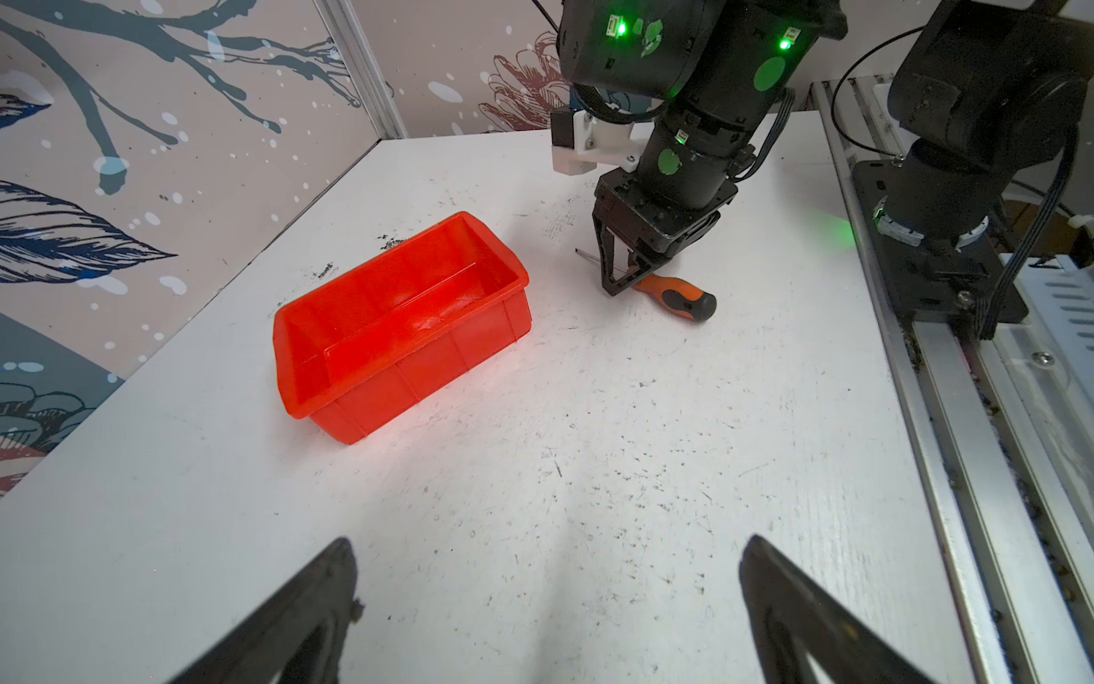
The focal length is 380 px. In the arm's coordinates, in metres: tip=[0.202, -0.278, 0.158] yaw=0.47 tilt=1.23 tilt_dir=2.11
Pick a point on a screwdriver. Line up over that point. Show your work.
Screwdriver: at (678, 295)
Spot straight below the gripper: (602, 639)
Offset right in the picture: about 0.086 m
Offset up in the picture: about 0.204 m
Picture right, in the arm's axes = (cos(yaw), sin(yaw)) = (cos(0.47), sin(0.47)) = (0.892, 0.453)
Picture up, in the arm's axes = (-sin(yaw), cos(yaw)) = (-0.453, 0.892)
Move = offset right * picture right + offset up * picture up = 0.086 * (0.892, 0.453) + 0.204 * (-0.453, 0.892) = (-0.016, 0.221) m
New position = tip + move = (0.202, -0.278) + (-0.016, 0.221) = (0.186, -0.057) m
Length of the move = sqrt((-0.016)^2 + 0.221^2) = 0.222 m
Lined up before moving (within 0.02 m)? 0.222 >= 0.02, so no
